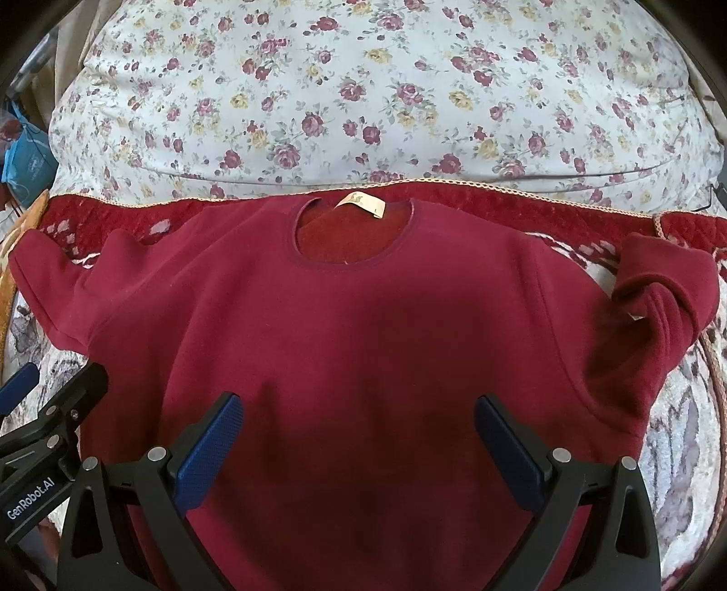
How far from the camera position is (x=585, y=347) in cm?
12.9

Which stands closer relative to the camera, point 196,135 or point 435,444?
point 435,444

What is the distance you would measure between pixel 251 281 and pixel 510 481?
0.188 meters

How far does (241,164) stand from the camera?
291mm

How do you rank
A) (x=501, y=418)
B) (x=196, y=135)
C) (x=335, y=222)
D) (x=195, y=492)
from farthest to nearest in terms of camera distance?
(x=196, y=135) → (x=335, y=222) → (x=501, y=418) → (x=195, y=492)

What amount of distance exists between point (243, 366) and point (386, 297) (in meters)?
0.094

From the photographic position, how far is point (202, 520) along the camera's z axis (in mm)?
89

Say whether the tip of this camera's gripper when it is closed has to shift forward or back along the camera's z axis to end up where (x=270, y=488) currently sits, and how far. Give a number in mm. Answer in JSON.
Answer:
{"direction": "back", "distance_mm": 24}

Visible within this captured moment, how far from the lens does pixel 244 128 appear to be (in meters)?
0.264

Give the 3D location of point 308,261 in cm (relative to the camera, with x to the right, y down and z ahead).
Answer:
(-3.6, -3.7, 19.5)

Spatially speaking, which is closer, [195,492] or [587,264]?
[195,492]

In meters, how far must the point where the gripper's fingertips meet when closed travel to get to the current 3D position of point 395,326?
0.044

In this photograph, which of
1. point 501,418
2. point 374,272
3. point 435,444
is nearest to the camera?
point 501,418

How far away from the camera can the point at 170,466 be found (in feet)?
0.192

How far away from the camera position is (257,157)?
283mm

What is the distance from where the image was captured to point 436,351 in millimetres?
144

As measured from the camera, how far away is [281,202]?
0.802 feet

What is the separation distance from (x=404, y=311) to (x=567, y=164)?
0.995ft

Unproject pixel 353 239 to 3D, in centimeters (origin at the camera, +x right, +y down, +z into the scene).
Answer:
(-0.4, -5.6, 20.8)

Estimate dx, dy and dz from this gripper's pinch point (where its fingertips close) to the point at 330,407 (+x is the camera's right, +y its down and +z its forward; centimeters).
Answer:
(-1.5, 0.9, 0.1)

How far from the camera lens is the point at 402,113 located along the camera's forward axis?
24.5 cm

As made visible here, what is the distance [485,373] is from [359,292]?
0.291 feet

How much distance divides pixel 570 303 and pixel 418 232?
4.90 inches

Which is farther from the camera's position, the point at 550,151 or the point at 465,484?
the point at 550,151

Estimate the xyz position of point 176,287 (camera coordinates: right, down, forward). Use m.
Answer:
(-0.140, -0.019, 0.179)

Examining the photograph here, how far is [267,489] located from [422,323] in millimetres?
120

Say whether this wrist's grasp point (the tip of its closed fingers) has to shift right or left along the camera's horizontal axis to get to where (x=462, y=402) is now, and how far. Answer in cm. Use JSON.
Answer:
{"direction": "right", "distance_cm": 5.0}
